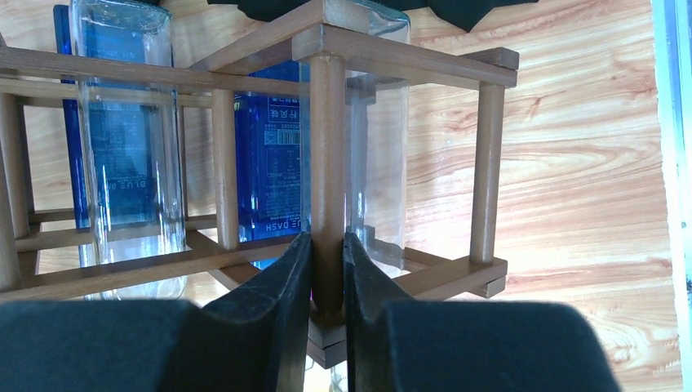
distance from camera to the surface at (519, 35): 321 mm
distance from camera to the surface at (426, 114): 342 mm
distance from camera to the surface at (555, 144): 331 mm
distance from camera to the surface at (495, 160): 187 mm
